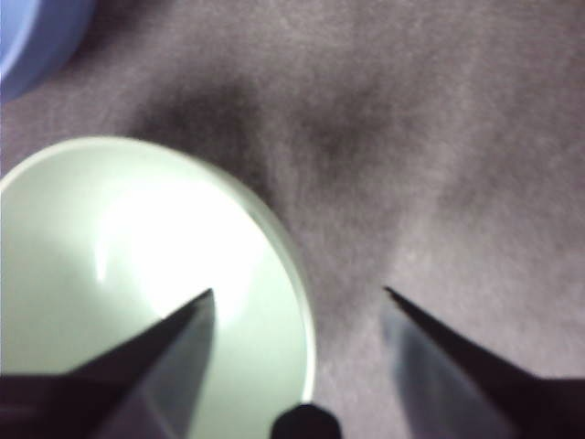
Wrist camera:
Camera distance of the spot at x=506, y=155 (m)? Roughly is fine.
Approx. 0.15 meters.
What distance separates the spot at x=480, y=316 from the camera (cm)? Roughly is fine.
Approx. 17 centimeters.
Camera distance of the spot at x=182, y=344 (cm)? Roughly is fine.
Approx. 10 centimeters.
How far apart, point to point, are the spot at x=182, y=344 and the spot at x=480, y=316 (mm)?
Approx. 124 millimeters.
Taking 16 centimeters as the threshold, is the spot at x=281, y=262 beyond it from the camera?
No.
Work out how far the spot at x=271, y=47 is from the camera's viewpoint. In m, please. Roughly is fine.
Approx. 0.16 meters.
